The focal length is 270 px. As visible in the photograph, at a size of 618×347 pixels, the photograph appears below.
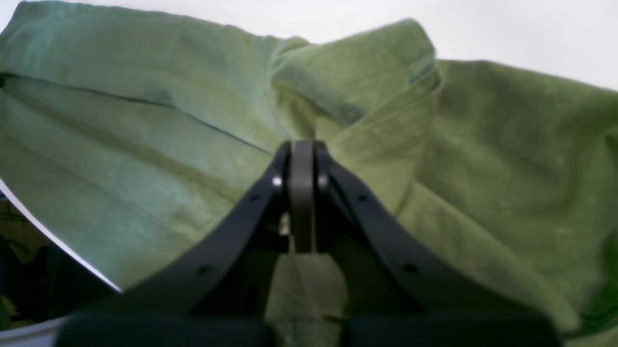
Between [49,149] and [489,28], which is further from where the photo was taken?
[49,149]

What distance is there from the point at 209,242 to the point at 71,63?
0.993ft

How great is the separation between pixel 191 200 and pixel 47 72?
22.6 centimetres

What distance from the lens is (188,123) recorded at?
8.04 inches

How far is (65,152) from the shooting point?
0.802ft

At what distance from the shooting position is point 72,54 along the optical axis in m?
0.253

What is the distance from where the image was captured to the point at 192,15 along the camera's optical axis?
222mm

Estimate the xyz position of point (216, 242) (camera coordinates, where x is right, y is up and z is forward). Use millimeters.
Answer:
(-23, -17, 67)

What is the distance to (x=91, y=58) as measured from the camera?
0.803 ft

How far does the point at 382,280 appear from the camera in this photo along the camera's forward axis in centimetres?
6.3

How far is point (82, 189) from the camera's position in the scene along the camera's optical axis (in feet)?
0.766

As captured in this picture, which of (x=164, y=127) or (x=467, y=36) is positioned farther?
(x=164, y=127)

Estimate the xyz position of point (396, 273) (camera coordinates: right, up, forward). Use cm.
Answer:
(1.9, -2.2, 5.8)

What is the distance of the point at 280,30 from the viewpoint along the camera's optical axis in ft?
0.632

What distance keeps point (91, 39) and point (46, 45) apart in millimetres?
65

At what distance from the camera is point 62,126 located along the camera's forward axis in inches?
9.86

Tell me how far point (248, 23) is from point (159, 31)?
3.28 inches

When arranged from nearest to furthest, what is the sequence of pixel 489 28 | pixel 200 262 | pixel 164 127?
pixel 200 262 < pixel 489 28 < pixel 164 127

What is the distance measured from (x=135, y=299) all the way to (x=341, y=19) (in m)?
0.189

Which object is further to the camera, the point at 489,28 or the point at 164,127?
the point at 164,127

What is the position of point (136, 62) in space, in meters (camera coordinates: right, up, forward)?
(-0.148, 0.095, 0.225)

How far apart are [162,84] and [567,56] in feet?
0.851

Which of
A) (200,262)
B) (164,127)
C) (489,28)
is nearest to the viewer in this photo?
(200,262)
